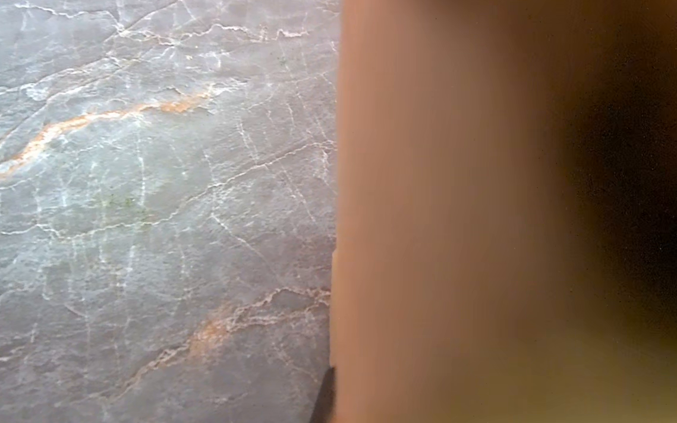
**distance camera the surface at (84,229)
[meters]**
About 0.172 m from the camera.

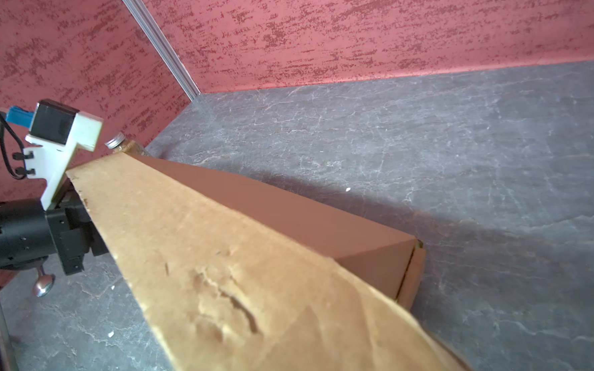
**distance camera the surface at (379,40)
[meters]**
About 0.457 m from the camera.

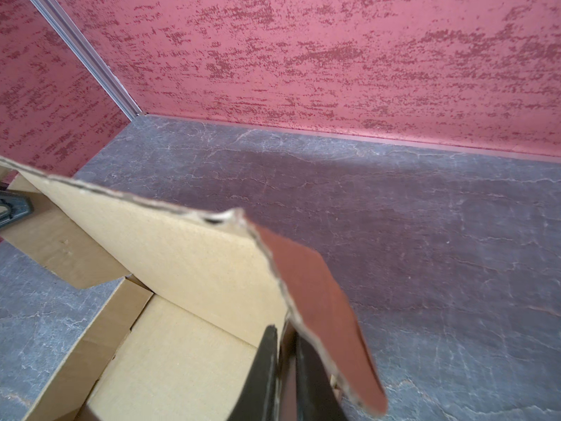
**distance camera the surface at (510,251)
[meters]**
About 0.252 m from the camera.

